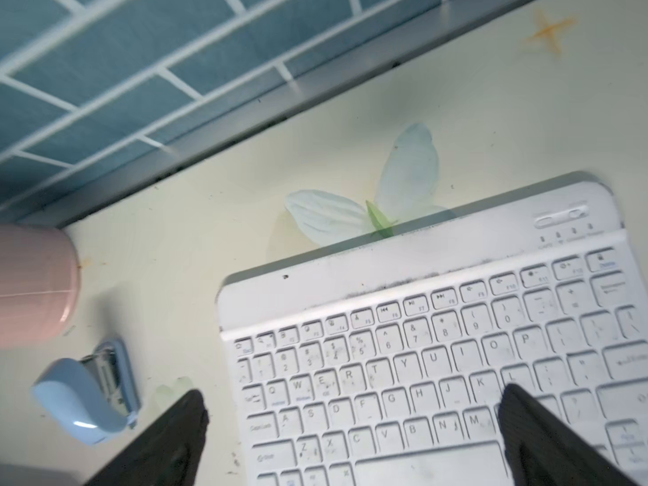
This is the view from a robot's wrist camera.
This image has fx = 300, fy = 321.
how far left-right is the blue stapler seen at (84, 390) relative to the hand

17.1 cm left.

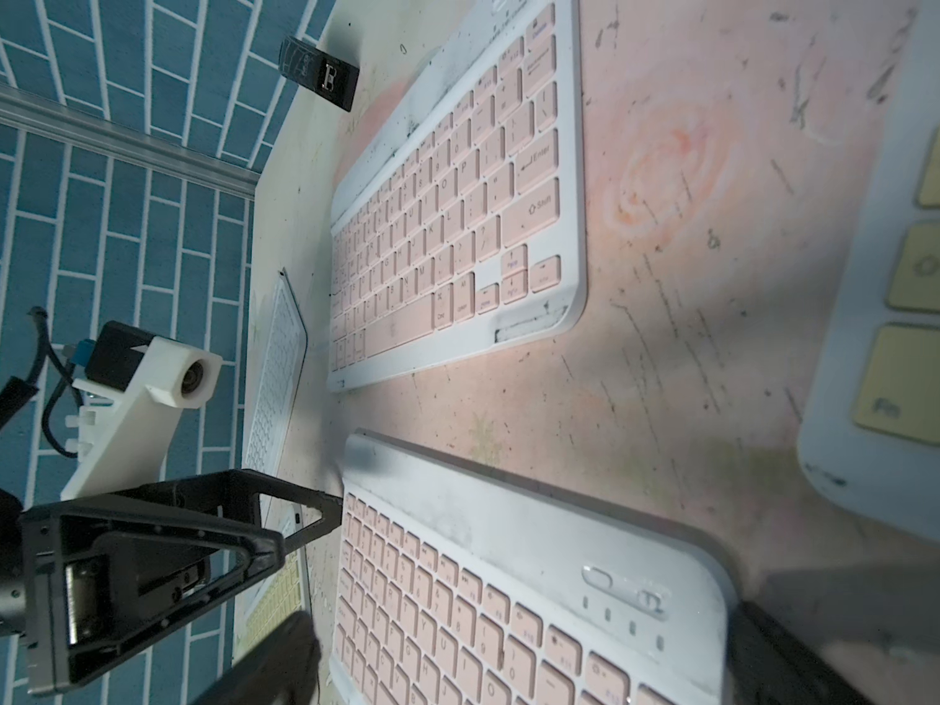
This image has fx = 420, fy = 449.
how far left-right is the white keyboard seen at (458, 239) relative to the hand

2.6 cm left.

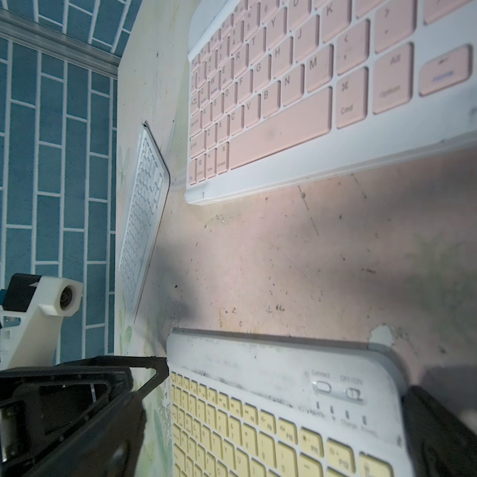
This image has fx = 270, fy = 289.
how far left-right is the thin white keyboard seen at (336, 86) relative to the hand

2.9 cm right.

